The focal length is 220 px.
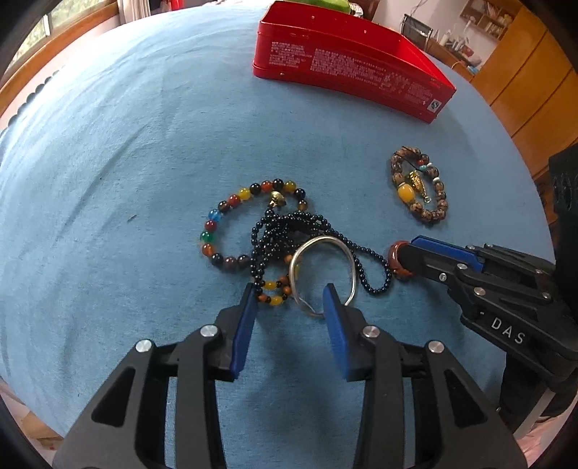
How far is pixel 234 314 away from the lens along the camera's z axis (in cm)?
9.1

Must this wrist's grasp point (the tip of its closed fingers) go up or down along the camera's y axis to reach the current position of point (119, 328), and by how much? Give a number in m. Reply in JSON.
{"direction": "down", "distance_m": 0.022}

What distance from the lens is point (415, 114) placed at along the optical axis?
0.224 metres

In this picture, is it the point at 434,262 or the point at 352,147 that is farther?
the point at 352,147

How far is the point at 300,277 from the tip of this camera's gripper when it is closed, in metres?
0.012

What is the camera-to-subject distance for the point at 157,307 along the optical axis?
109 millimetres

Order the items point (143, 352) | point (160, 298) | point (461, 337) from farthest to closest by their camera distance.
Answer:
point (461, 337), point (160, 298), point (143, 352)

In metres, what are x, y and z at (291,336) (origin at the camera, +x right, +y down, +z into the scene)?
(0.001, 0.057, 0.119)

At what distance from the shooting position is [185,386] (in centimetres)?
5.0

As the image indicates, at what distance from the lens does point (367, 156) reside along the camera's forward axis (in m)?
0.177

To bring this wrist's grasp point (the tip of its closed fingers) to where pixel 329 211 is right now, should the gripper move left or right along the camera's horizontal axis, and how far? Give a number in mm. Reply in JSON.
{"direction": "right", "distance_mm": 27}

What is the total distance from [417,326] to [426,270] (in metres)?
0.048

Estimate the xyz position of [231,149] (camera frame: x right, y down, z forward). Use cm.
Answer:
(-4.4, -6.6, 15.4)

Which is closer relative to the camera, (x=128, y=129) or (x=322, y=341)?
(x=322, y=341)

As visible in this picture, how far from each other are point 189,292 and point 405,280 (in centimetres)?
14.5

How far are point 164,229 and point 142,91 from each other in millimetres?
181

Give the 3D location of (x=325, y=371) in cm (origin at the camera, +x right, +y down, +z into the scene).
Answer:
(2.1, 8.1, 11.5)

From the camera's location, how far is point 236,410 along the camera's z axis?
3.83 inches

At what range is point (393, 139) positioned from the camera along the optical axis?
195 mm

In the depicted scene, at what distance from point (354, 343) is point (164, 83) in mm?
284

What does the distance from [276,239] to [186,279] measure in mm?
59

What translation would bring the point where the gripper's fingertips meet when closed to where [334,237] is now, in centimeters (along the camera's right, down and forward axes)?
(2.8, -3.5, 0.9)

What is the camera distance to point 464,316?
0.079m

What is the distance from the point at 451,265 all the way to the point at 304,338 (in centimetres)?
9.9

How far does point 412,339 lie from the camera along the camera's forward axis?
0.130 metres

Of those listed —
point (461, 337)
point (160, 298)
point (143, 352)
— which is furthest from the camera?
point (461, 337)
